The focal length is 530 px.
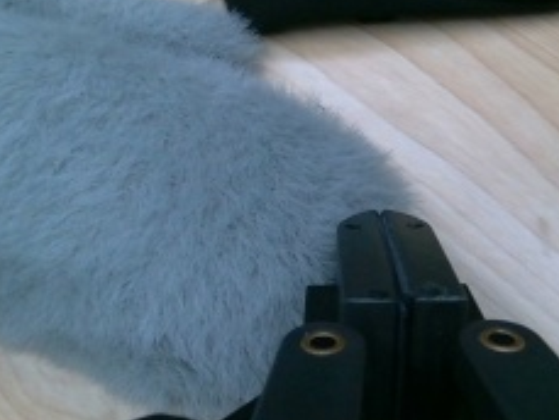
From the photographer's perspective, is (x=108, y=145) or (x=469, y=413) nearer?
(x=469, y=413)

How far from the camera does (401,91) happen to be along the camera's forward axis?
0.472 ft

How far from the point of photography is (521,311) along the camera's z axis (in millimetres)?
117

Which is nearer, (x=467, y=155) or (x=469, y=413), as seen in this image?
(x=469, y=413)

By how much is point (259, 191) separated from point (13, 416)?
7.5 centimetres

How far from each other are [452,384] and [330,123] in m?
0.08

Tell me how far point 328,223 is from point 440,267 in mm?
34

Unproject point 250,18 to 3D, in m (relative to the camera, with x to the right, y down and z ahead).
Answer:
(-0.008, -0.054, 0.151)

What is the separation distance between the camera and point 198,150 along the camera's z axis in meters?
0.12

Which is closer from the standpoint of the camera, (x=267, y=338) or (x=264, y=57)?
(x=267, y=338)

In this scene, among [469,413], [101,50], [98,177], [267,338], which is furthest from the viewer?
[101,50]

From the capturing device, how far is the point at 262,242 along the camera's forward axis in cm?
11.0

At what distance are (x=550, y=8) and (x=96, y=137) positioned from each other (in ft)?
0.42

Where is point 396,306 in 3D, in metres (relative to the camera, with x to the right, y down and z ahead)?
(0.017, 0.014, 0.075)

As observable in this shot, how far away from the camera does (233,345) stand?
0.10m

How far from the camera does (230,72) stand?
140mm

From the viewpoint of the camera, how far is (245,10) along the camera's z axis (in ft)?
0.49

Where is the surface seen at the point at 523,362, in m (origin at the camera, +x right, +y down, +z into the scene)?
(0.030, 0.019, 0.062)

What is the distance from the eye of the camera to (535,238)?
0.403 ft

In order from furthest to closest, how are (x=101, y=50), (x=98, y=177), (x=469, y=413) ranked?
(x=101, y=50) → (x=98, y=177) → (x=469, y=413)

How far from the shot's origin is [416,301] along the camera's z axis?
74 millimetres

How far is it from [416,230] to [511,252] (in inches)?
1.64

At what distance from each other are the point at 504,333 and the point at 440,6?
10.8 cm
